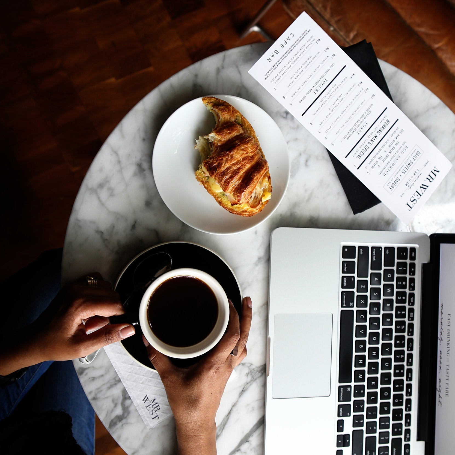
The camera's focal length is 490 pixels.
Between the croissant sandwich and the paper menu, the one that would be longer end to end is the paper menu.
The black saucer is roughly 15.2 centimeters across.
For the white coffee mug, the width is 10.1 centimeters.
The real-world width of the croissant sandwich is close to 8.4 centimeters.
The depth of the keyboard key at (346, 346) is 62.7 centimeters.
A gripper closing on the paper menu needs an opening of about 10.2 centimeters.
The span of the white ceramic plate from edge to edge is 16.7 centimeters.
